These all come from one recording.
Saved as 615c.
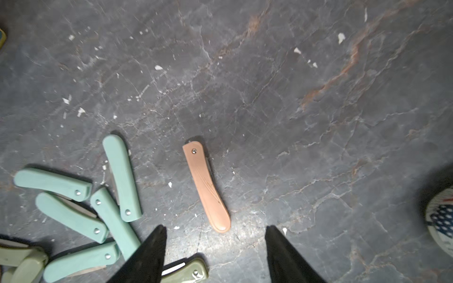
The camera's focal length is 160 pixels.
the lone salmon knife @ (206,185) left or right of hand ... left
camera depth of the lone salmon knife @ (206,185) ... 6.9 inches
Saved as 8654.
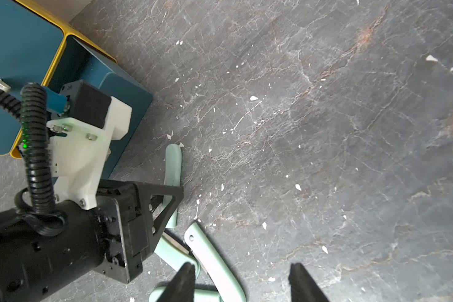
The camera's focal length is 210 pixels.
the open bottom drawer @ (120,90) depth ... 10.2 inches
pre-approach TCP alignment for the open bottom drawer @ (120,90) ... 6.2 inches left, 1.5 inches up
